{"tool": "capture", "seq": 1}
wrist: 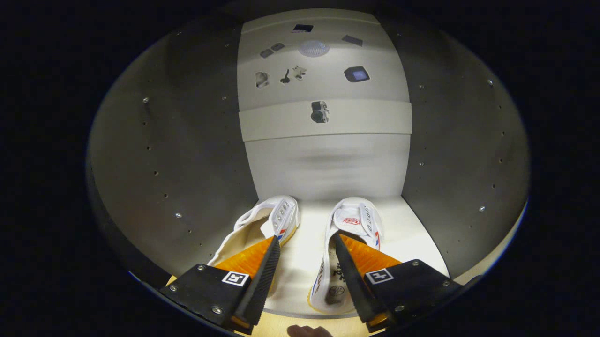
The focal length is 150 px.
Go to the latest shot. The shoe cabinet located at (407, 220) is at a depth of 23 centimetres.
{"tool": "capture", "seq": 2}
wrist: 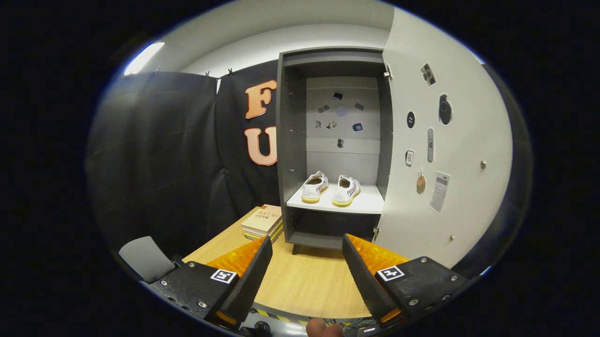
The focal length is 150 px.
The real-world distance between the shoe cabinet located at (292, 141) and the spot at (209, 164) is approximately 81 centimetres.
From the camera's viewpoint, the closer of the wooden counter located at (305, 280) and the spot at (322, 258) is the wooden counter located at (305, 280).
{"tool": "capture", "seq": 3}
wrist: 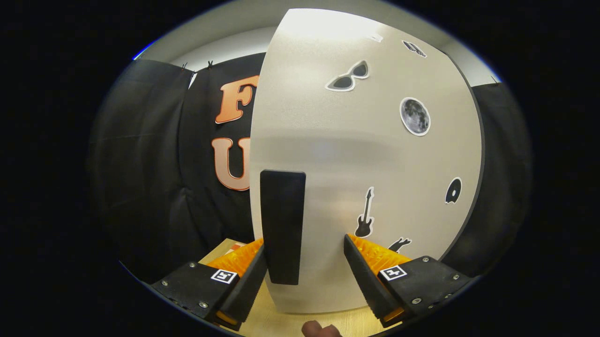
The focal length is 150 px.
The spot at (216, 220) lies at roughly 77 centimetres from the camera.
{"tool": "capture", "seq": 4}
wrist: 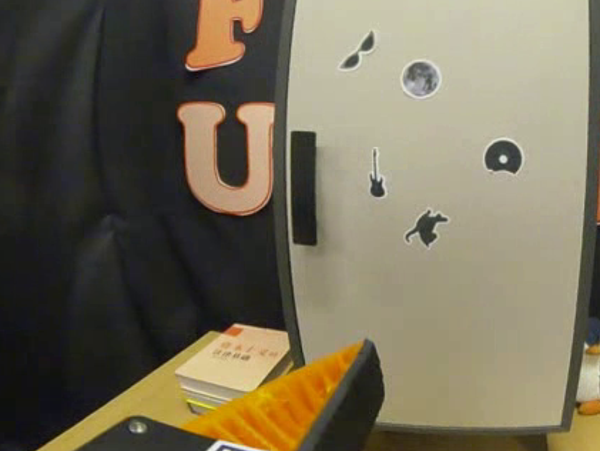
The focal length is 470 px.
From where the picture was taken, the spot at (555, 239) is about 44 centimetres away.
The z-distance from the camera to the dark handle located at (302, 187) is 51 centimetres.
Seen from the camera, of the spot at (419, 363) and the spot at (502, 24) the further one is the spot at (419, 363).
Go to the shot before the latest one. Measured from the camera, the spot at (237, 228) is 74 centimetres away.
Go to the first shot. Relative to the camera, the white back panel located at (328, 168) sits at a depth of 30 centimetres.
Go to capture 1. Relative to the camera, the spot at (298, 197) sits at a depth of 34 centimetres.
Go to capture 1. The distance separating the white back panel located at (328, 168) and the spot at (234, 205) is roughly 20 centimetres.
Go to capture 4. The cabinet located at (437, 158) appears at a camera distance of 47 centimetres.
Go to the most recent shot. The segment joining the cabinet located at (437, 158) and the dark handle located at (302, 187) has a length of 15 centimetres.
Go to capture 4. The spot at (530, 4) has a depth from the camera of 41 centimetres.
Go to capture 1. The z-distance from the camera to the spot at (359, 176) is 30 centimetres.
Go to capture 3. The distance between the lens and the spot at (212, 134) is 68 centimetres.
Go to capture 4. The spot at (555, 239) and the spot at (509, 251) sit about 5 centimetres from each other.
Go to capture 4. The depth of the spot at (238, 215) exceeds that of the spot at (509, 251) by 69 centimetres.
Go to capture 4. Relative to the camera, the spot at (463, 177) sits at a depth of 46 centimetres.
